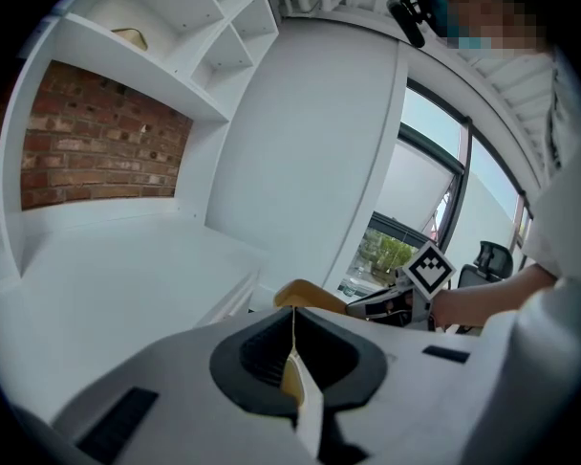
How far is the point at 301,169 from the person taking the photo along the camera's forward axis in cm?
85.6

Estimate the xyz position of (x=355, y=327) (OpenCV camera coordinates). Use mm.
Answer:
(35, 52, 65)

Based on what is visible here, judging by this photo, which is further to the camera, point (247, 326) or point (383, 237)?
point (383, 237)

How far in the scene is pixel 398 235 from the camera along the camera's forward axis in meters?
1.05

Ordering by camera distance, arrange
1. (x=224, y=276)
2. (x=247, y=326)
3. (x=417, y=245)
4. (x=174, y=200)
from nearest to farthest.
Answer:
(x=247, y=326), (x=224, y=276), (x=174, y=200), (x=417, y=245)

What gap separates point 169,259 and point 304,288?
0.38m

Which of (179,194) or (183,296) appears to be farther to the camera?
(179,194)

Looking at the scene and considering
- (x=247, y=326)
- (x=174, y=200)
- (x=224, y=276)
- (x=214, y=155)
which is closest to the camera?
(x=247, y=326)

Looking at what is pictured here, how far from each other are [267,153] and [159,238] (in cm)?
77.2

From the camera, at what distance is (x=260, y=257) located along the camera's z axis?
0.57 m

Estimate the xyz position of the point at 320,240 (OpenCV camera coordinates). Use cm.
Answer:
(19.3, 5.2, 90.8)

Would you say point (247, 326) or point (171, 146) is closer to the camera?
point (247, 326)

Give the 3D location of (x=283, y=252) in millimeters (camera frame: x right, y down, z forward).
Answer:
(-48, 132, 958)

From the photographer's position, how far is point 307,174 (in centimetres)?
85.6

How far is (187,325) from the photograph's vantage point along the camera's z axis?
0.20 meters

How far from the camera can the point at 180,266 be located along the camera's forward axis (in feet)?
1.11

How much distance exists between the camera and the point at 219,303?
0.29 m

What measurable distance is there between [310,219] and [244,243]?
44.2cm

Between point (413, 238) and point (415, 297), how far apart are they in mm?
1231

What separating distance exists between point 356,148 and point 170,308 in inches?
43.02

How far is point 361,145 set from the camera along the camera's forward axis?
2.534 ft

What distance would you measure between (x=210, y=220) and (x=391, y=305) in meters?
1.15

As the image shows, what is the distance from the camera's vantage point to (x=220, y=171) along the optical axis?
3.086 ft
